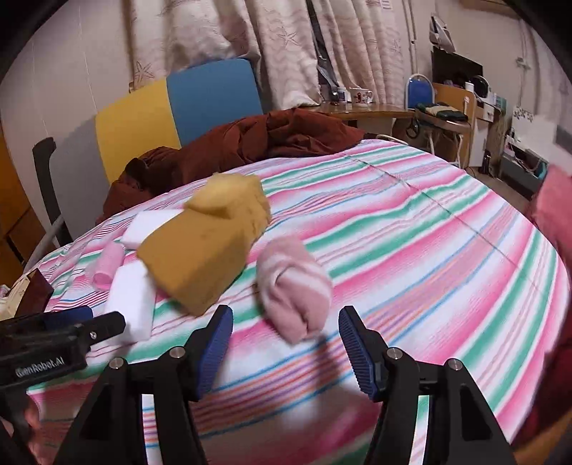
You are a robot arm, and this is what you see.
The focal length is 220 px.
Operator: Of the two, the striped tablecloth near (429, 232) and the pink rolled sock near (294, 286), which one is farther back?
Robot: the striped tablecloth
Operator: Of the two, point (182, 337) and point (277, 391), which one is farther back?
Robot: point (182, 337)
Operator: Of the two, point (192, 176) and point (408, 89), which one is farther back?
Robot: point (408, 89)
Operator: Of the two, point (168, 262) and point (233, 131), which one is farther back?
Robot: point (233, 131)
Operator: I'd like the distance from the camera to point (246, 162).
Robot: ~17.1 inches
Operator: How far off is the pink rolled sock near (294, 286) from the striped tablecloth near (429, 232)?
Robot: ~6.9 inches
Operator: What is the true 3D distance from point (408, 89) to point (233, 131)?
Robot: ~60.2 inches
